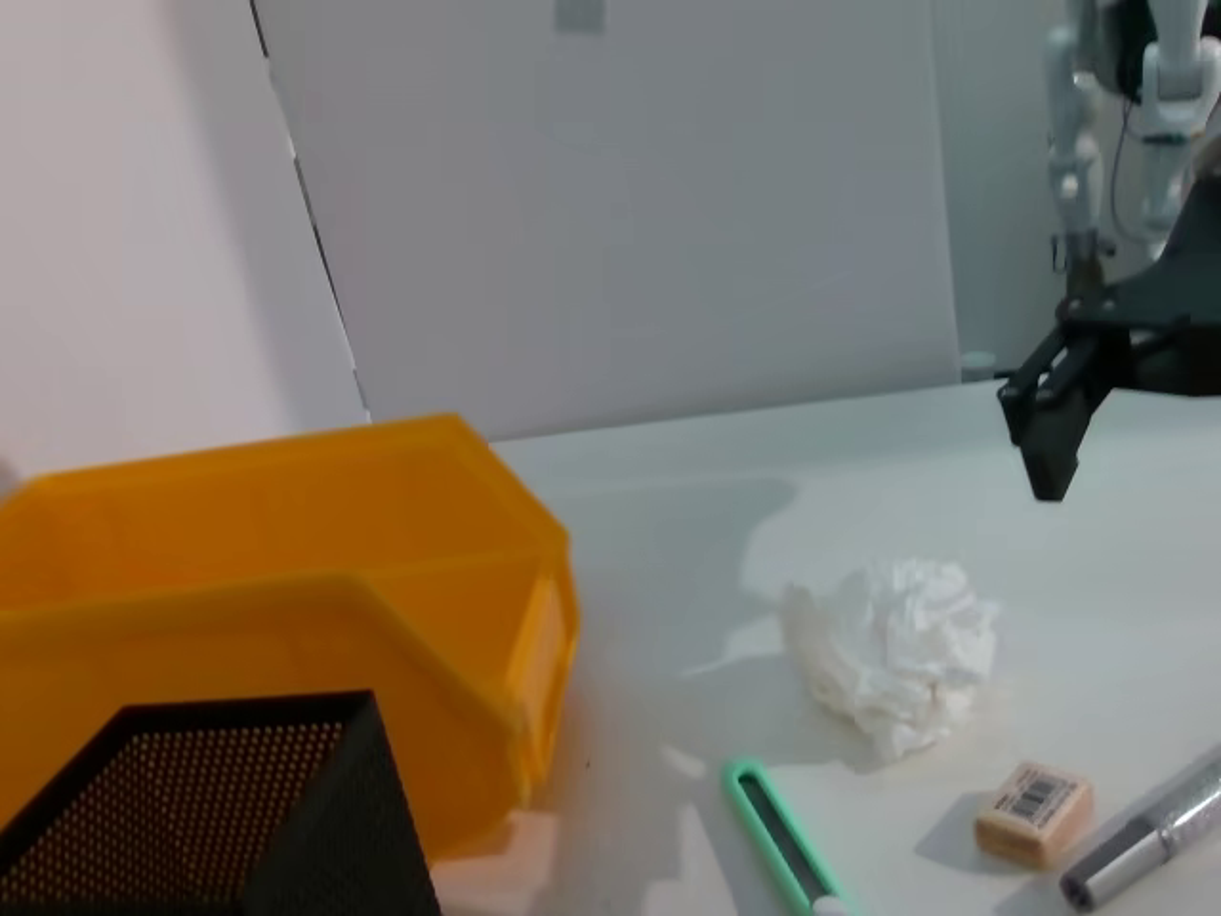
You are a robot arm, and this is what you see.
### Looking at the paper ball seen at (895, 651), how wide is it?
6.9 cm

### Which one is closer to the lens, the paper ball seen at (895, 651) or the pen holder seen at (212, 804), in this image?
The pen holder

